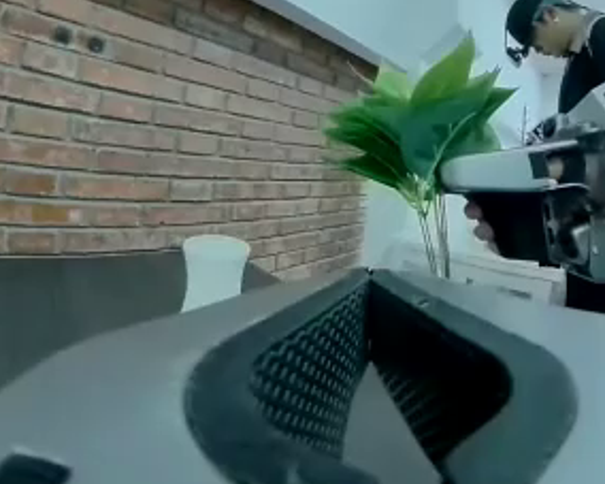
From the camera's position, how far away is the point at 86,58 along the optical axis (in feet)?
1.817

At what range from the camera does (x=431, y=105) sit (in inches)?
7.71

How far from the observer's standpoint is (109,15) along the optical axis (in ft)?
1.782

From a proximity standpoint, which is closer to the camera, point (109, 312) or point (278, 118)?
point (109, 312)

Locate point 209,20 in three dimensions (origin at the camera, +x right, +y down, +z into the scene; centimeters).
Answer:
(-26.5, -53.6, 68.9)

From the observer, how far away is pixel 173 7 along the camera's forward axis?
2.029ft

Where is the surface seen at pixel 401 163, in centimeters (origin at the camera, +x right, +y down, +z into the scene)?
(7.2, -5.6, 22.5)

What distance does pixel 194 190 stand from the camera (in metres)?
0.837

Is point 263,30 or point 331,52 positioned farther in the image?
point 331,52

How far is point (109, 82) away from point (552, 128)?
788 mm

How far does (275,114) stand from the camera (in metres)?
0.931

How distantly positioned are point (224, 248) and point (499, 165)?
0.785 feet

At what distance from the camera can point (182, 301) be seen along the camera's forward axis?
616mm

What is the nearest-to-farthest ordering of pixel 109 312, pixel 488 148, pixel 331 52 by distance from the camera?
1. pixel 488 148
2. pixel 109 312
3. pixel 331 52

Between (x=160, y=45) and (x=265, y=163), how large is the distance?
1.446 feet

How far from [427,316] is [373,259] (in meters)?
1.350

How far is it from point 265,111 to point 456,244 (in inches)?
31.56

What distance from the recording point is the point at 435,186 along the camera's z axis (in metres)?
0.220

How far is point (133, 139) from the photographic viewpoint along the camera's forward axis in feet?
2.254

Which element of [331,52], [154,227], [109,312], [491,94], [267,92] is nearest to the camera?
[491,94]

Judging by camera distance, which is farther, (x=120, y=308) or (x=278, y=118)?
(x=278, y=118)

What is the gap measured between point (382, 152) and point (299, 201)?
88.1cm

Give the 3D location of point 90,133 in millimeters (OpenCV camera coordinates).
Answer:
(-457, -193, 622)
